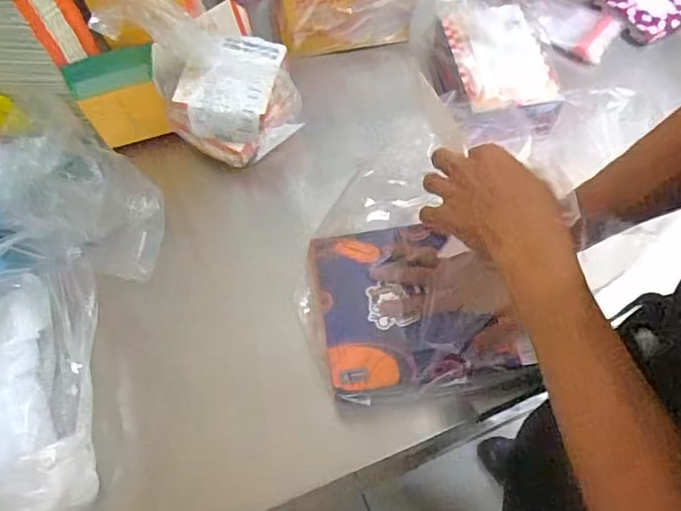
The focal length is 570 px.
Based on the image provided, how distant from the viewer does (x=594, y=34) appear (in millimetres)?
785

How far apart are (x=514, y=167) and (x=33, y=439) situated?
531mm

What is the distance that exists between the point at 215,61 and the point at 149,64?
0.080 metres

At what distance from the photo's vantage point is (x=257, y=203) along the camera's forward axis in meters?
0.737

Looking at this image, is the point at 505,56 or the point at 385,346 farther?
the point at 505,56

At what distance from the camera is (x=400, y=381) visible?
0.538 meters

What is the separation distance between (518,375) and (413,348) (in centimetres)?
10.6

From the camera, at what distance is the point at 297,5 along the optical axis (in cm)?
72.4

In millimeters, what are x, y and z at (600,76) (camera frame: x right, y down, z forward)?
(355, -245, 773)

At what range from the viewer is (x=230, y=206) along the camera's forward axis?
742 millimetres

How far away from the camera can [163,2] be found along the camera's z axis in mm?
598

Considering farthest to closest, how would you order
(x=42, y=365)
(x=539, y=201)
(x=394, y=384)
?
(x=42, y=365)
(x=394, y=384)
(x=539, y=201)

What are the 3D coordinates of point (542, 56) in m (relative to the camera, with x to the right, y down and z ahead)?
(0.252, -0.248, 0.707)

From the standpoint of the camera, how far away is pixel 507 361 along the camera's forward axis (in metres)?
0.525

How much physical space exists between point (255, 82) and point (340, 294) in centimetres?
26.8

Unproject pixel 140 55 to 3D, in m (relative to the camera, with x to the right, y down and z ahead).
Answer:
(-0.235, -0.235, 0.664)

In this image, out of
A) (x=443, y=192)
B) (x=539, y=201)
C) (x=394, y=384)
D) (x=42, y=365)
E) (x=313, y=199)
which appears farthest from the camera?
(x=313, y=199)

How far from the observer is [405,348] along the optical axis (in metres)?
0.552

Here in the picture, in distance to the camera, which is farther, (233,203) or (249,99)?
(233,203)

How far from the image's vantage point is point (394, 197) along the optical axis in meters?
0.652

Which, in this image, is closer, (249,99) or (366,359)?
(366,359)

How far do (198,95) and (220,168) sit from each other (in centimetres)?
12.5

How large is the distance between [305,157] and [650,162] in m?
0.411
